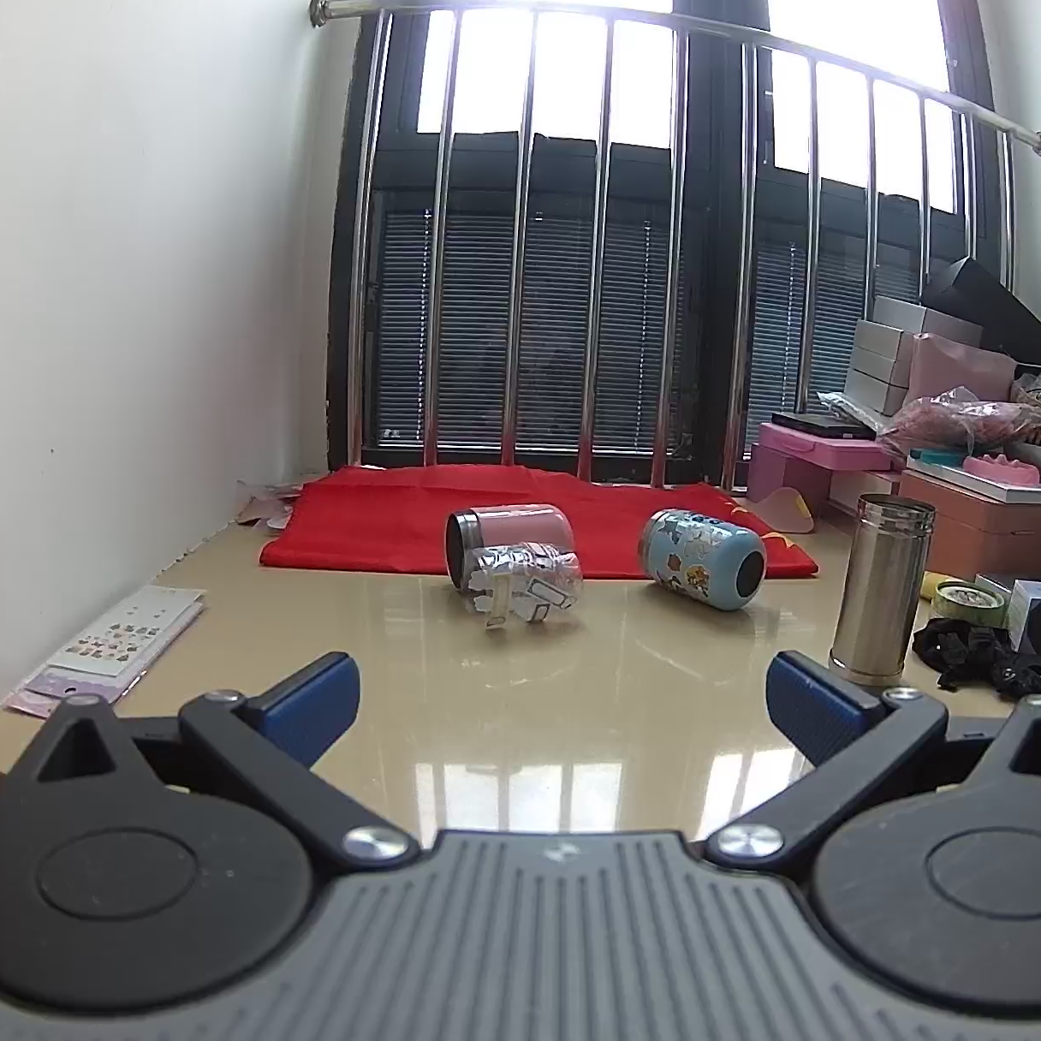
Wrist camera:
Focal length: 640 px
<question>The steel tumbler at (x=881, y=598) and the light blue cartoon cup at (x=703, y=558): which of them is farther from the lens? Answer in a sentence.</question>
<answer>For the steel tumbler at (x=881, y=598) versus the light blue cartoon cup at (x=703, y=558), the deeper object is the light blue cartoon cup.</answer>
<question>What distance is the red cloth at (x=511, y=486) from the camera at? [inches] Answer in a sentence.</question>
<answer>Looking through the camera, the red cloth at (x=511, y=486) is about 35.4 in away.</answer>
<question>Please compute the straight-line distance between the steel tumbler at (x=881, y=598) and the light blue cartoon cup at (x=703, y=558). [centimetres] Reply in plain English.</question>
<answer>Straight-line distance, the steel tumbler at (x=881, y=598) to the light blue cartoon cup at (x=703, y=558): 19.1 cm.</answer>
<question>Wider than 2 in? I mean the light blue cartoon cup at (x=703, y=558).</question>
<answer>Yes</answer>
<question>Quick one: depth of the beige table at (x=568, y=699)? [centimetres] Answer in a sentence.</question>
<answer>The beige table at (x=568, y=699) appears at a camera distance of 44.0 cm.</answer>
